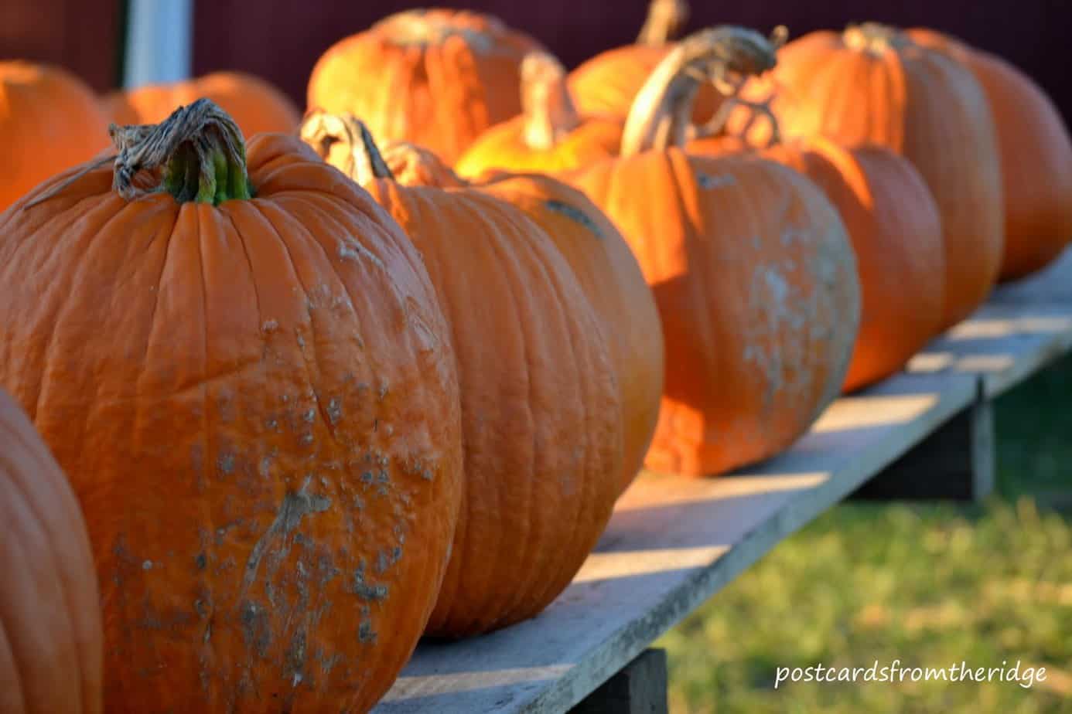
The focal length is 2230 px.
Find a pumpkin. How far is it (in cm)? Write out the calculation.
Location: (508, 392)
Opposite edges: (358, 122), (555, 593)
Size in the image = sqrt((555 - 358)^2 + (593 - 122)^2) = 511 px
Actual size ≈ 33.0 cm
Depth = focal length * actual size / size in the image = 2230 * 33.0 / 511 = 144.0 cm
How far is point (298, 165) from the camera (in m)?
1.309
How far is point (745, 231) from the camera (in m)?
1.868
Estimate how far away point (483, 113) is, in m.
2.625
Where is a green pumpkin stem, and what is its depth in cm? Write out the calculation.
Location: (686, 79)
Opposite edges: (622, 146), (783, 30)
Size in the image = sqrt((783 - 622)^2 + (146 - 30)^2) = 198 px
Actual size ≈ 17.0 cm
Depth = focal length * actual size / size in the image = 2230 * 17.0 / 198 = 191.5 cm
